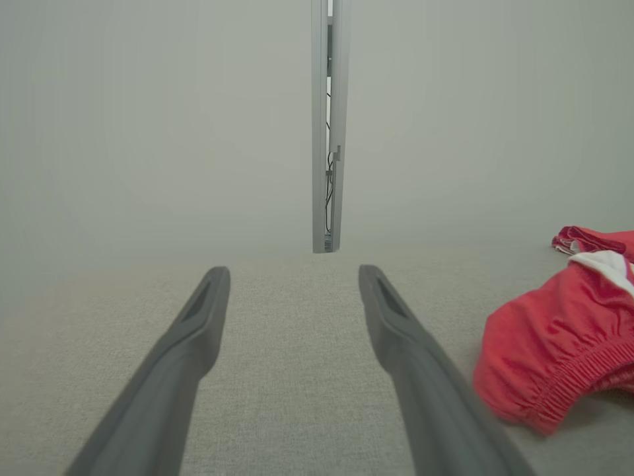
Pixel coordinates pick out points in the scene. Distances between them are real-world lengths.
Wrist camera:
Operator: Please give distance of point (291, 75) from point (249, 201). Tell me briefly.
Robot: 28.2cm
Operator: Please give distance of point (411, 229) from point (443, 367). Tell me briefly.
Robot: 80.3cm
Operator: Please give distance of point (473, 141) from point (171, 145). Tell me briefly.
Robot: 67.7cm
Operator: How far from the camera would you say point (443, 367) is? Answer in a sentence.
Robot: Point (443, 367) sits about 6.8cm away.
Operator: Point (411, 229) and point (171, 145): which one is nearer to the camera? Answer in a sentence.
Robot: Point (171, 145) is closest.
Operator: Range to point (291, 75)? Tell me briefly.
Robot: Somewhere near 67.3cm.
Operator: Where along the depth axis is point (473, 141), counting from the camera? Answer in a sentence.
Robot: Point (473, 141) sits about 77.1cm away.
Operator: What distance separates point (249, 201) from the camera? Answer in a sentence.
Robot: That's 75.6cm.
